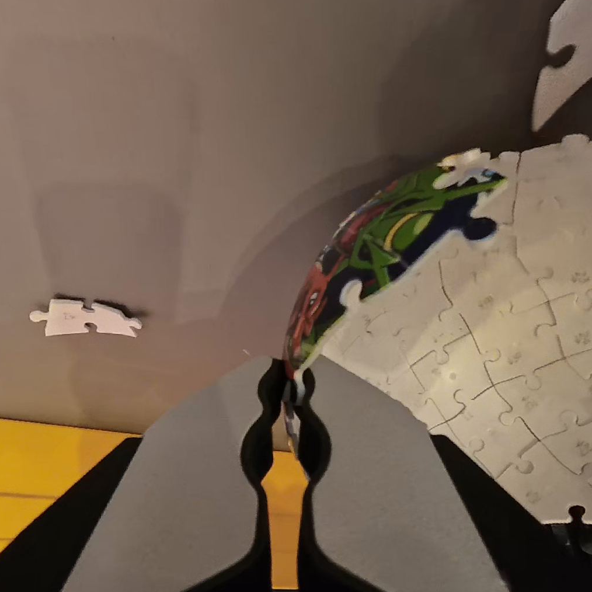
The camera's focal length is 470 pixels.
Question: The surface at (384, 17) is how far from the camera?
Answer: 12.5 centimeters

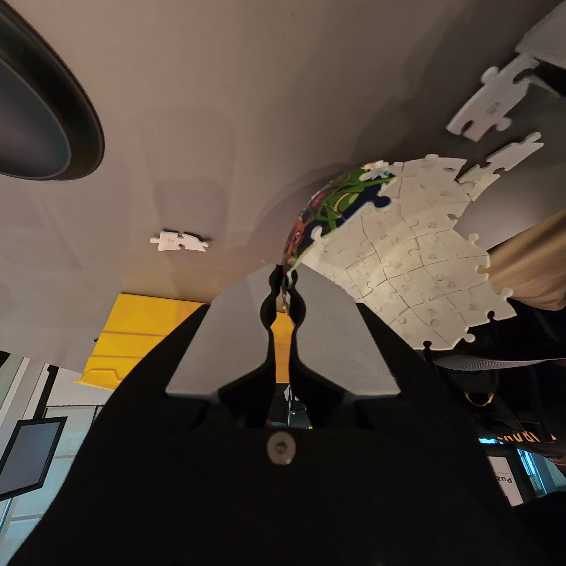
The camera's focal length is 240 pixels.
Question: The surface at (64, 189) is how far from the camera?
Answer: 15.2 centimeters

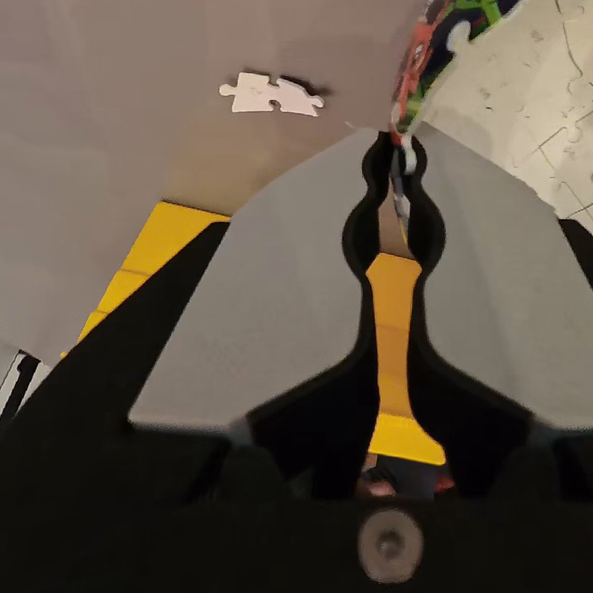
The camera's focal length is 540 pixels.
Question: The surface at (339, 408) is how far from the camera?
Answer: 7.6 centimeters

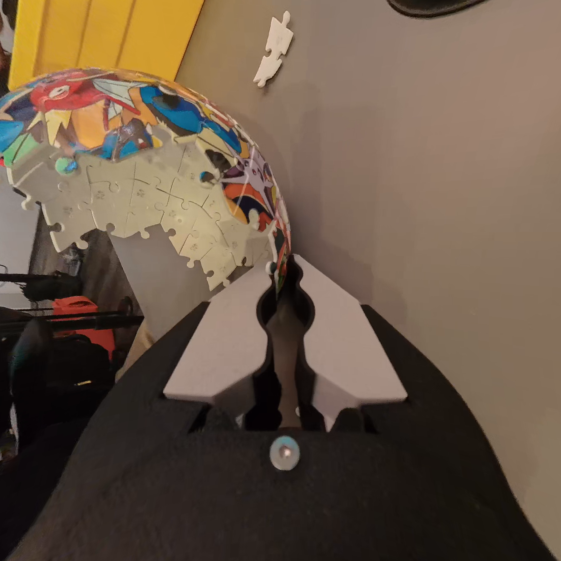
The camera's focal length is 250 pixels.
Question: The surface at (375, 92) is how far from the camera?
Answer: 13.1 centimeters

